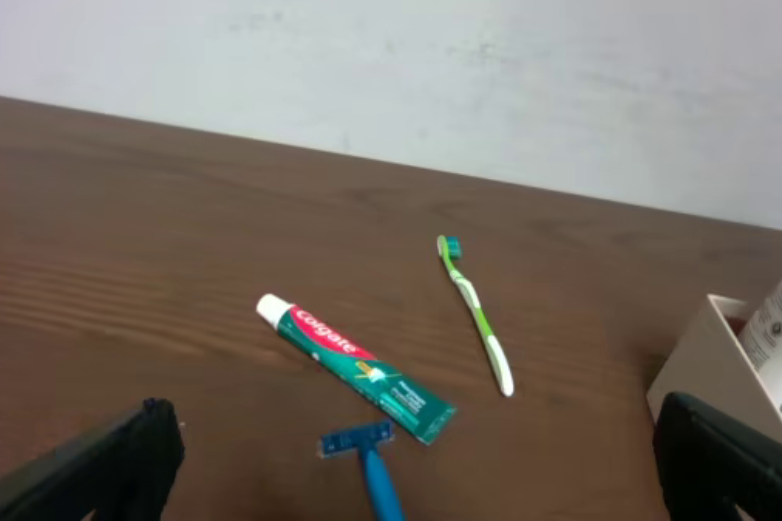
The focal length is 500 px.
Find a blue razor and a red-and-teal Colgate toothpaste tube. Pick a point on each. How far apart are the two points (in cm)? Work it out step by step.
Blue razor: pixel (359, 438), depth: about 28.0 cm
Red-and-teal Colgate toothpaste tube: pixel (421, 412), depth: about 29.2 cm
Gap across the image: about 3.7 cm
Depth gap = 29.2 - 28.0 = 1.2 cm
Total distance = sqrt(gap across the image^2 + depth gap^2) = sqrt(3.7^2 + 1.2^2) = 3.9 cm
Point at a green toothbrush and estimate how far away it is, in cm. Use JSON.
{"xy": [448, 245], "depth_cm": 45.3}
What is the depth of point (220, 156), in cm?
55.2
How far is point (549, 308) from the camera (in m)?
0.418
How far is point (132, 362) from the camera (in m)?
0.301
